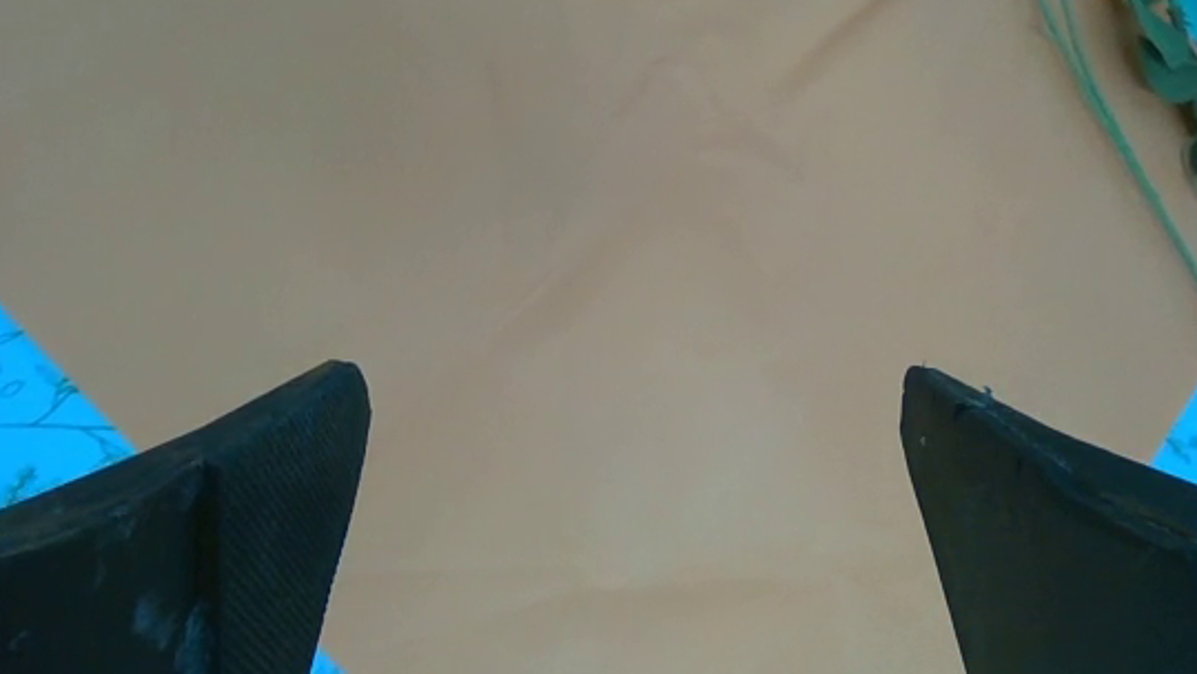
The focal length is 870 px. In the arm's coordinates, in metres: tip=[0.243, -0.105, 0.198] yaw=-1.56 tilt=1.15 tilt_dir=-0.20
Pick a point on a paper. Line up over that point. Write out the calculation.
Paper: at (546, 80)
Going straight down, the gripper lands at: (425, 432)
Offset right in the picture ~ 0.039 m
Offset up in the picture ~ 0.142 m
Picture right, in the arm's axes = (cos(yaw), sin(yaw)) = (cos(-1.56), sin(-1.56)) = (0.011, -1.000)
Picture up, in the arm's axes = (-sin(yaw), cos(yaw)) = (1.000, 0.011)
Move = offset right * picture right + offset up * picture up = 0.039 * (0.011, -1.000) + 0.142 * (1.000, 0.011) = (0.142, -0.037) m
New position = tip + move = (0.243, -0.105) + (0.142, -0.037) = (0.385, -0.142) m
Length of the move = sqrt(0.142**2 + (-0.037)**2) = 0.147 m
Already lined up (within 0.02 m)? 0.147 >= 0.02, so no
